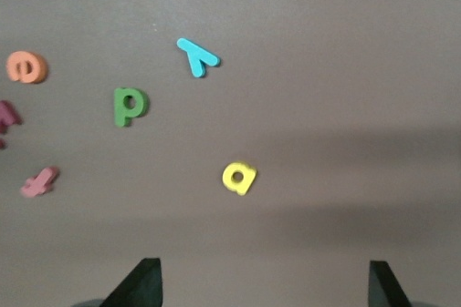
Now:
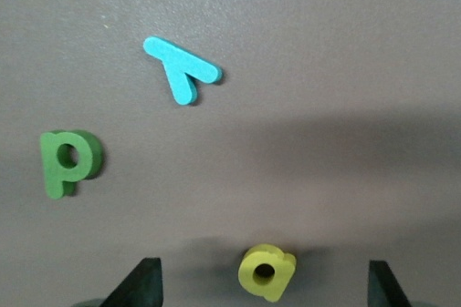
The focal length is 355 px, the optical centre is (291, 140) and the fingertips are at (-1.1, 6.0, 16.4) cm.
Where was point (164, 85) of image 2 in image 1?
[187, 65]
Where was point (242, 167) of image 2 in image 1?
[228, 115]
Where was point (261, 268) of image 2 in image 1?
[235, 174]
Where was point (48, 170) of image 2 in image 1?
[117, 109]
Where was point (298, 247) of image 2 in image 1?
[258, 164]
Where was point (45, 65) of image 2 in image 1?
[118, 49]
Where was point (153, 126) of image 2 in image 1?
[178, 88]
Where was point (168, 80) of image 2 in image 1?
[189, 63]
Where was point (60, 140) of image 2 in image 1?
[125, 93]
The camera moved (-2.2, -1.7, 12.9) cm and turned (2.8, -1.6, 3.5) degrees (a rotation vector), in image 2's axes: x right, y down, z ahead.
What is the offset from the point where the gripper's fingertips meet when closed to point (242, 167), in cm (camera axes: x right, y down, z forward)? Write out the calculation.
Same point in image 1: (228, 115)
Lens distortion: small
Corrected for the turn = (228, 115) rotated by (-2.8, 1.6, -3.5) degrees = (237, 136)
Shift in y = 136 - 167 = -31 px
Pixels from centre = 136 - 140 = -4 px
Depth = (focal length * move down - pixels from centre * move ahead) / shift = (355 * (-1.7) - (-4) * 12.9) / (-31) = (-603.5 - (-51.6)) / (-31) = -551.9 / (-31) = 17.8 cm
Right of the camera = (x - centre x) * depth / focal length = (242 - 291) * 17.8 / 355 = -2.5 cm
Down from the camera = (y - centre y) * depth / focal length = (167 - 140) * 17.8 / 355 = 1.4 cm
Offset = (right, down, depth) - fingertips = (-2.5, 1.4, 17.8) - (-1.1, 6.0, 16.4) = (-1.4, -4.6, 1.4) cm
Between the fingers? no
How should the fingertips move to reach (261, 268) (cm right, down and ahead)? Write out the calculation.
Same point in image 1: (235, 174)
Lens distortion: small
Corrected for the turn = (235, 174) rotated by (-2.8, 1.6, -3.5) degrees = (248, 194)
Shift in y = 194 - 268 = -74 px
Pixels from centre = 194 - 140 = 54 px
Depth = (focal length * move down - pixels from centre * move ahead) / shift = (355 * (-1.7) - 54 * 12.9) / (-74) = (-603.5 - 696.6) / (-74) = -1300.1 / (-74) = 17.6 cm
Right of the camera = (x - centre x) * depth / focal length = (261 - 291) * 17.6 / 355 = -1.5 cm
Down from the camera = (y - centre y) * depth / focal length = (268 - 140) * 17.6 / 355 = 6.3 cm
Offset = (right, down, depth) - fingertips = (-1.5, 6.3, 17.6) - (-1.1, 6.0, 16.4) = (-0.4, 0.3, 1.2) cm
Between the fingers? maybe
